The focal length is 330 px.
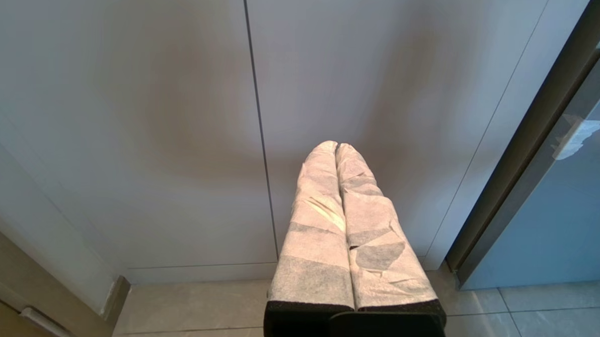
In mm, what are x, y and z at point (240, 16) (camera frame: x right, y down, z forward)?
(-90, -231, 499)

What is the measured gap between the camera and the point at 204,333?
1.000 meters

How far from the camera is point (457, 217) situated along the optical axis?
903mm

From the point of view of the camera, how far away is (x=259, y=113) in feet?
2.056

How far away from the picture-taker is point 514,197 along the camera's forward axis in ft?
2.495

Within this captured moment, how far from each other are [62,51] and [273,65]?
32.8 cm

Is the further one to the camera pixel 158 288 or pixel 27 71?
pixel 158 288

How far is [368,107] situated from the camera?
63.0 centimetres

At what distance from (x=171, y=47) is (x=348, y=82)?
0.988ft

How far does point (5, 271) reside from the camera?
640mm

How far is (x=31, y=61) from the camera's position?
20.70 inches

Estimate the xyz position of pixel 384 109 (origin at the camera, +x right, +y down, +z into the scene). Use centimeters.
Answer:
(16.3, -11.6, 63.6)

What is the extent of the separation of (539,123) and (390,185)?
333 mm

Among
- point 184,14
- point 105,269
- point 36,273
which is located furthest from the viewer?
point 105,269

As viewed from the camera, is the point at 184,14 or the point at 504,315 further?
the point at 504,315

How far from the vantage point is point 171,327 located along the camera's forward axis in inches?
40.15

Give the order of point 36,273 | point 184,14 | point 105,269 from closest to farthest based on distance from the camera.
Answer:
point 184,14 < point 36,273 < point 105,269

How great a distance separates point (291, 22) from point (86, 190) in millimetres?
591

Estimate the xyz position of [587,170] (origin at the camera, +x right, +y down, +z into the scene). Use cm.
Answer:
(59.1, 0.4, 66.0)

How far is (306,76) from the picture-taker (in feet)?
1.895

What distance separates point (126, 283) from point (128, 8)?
0.903 m

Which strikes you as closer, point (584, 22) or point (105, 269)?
point (584, 22)

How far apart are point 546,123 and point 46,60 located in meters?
0.913
